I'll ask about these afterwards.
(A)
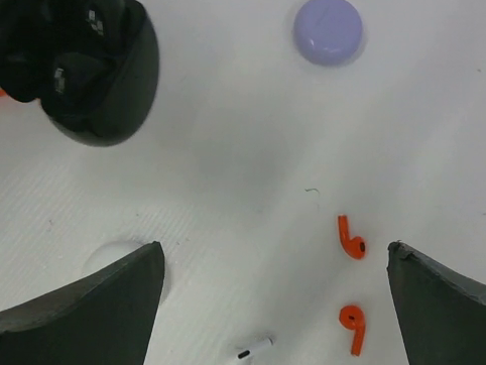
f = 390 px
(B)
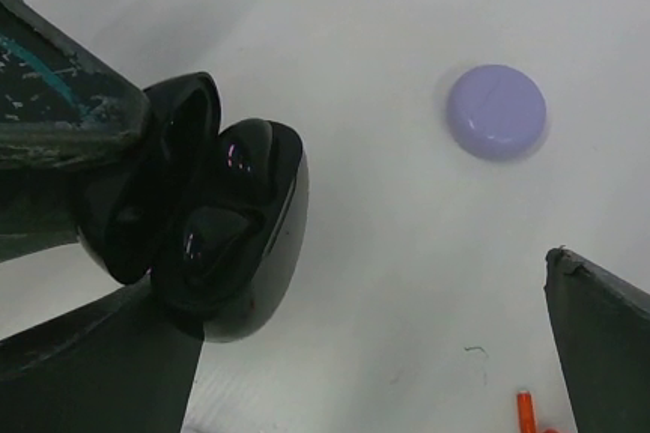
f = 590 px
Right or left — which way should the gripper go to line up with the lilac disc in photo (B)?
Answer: Right
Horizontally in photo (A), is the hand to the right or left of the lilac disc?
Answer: Left
